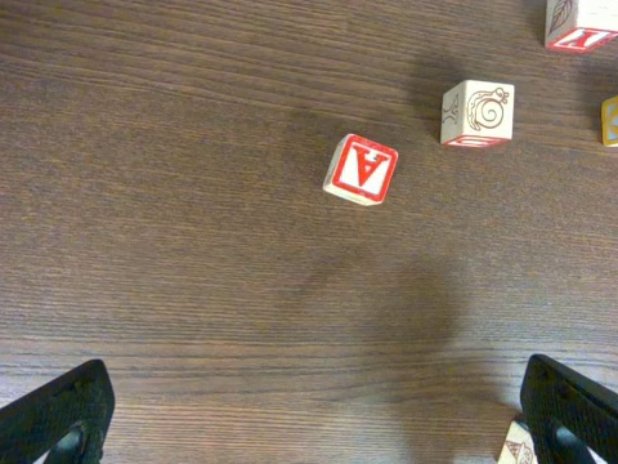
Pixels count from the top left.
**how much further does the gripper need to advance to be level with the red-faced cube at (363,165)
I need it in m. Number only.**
0.146

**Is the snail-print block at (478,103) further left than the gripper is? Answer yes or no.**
no

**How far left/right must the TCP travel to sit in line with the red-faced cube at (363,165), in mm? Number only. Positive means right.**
24

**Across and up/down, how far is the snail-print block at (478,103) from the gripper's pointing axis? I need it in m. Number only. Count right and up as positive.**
[0.089, 0.034]

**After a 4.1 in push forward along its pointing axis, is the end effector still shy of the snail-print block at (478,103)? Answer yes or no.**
yes

